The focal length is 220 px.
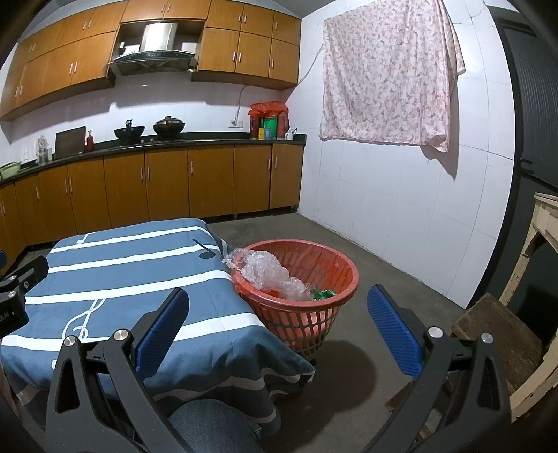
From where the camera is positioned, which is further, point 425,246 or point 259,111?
point 259,111

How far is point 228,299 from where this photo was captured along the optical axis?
0.345 meters

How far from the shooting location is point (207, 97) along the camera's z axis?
195.6 cm

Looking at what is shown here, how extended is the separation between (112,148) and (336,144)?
1924 mm

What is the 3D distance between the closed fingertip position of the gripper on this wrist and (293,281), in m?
0.362

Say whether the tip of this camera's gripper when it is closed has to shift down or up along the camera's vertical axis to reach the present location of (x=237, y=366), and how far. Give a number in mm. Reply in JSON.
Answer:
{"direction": "down", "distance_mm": 162}

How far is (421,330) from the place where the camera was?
0.069 meters

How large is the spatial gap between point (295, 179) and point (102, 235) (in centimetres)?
196.0

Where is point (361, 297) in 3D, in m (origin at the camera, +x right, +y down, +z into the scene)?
(0.459, 0.393, 1.101)

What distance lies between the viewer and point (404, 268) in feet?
4.402

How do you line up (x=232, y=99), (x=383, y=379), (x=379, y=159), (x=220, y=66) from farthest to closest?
(x=232, y=99), (x=220, y=66), (x=379, y=159), (x=383, y=379)

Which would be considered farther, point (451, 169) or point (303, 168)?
point (303, 168)

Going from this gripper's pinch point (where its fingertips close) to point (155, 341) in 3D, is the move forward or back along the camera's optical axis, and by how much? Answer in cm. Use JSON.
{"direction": "back", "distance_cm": 5.9}

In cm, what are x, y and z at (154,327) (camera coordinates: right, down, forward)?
(-5.3, 4.3, 7.4)

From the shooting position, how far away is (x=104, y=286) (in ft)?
1.035

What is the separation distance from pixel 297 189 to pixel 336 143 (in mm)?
712

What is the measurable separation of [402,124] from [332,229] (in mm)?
1134

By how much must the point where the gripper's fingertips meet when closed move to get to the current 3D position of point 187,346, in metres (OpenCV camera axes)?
(-0.127, 0.128, 0.113)

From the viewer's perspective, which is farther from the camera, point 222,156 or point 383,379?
point 222,156

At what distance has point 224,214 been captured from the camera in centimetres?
199.5

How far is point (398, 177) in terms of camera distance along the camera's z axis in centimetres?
130.0

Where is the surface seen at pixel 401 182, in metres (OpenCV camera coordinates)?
(0.839, -0.305, 1.283)

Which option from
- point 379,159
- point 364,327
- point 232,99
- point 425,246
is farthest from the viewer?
point 232,99

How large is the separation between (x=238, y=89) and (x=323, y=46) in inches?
42.19

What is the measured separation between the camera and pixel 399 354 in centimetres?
7.3

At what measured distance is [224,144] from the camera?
174.5cm

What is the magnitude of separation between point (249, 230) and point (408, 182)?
4.395 feet
